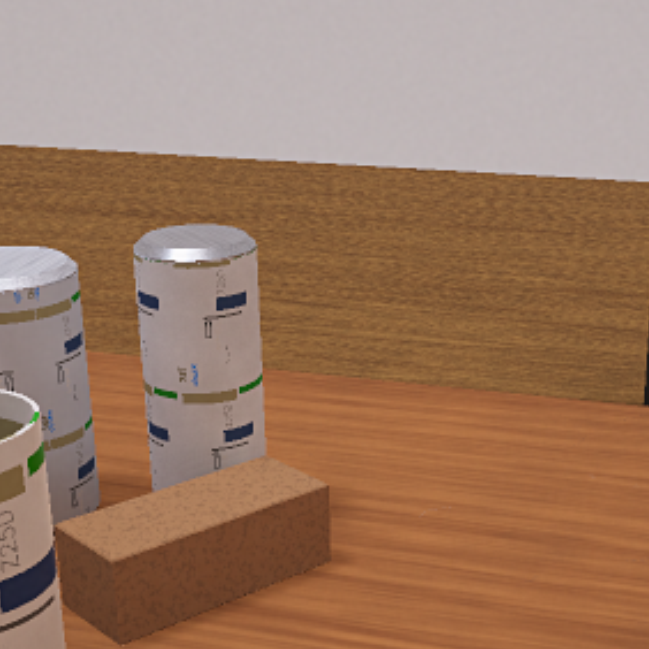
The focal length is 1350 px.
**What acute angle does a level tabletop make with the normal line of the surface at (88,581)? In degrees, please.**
0

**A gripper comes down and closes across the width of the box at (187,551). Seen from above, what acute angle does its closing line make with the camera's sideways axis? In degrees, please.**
51

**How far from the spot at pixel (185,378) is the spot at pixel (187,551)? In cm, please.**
8.6

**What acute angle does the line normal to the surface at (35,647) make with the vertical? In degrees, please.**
90

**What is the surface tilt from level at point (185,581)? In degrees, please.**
90

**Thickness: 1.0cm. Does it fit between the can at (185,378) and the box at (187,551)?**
no

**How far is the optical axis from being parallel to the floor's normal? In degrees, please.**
73

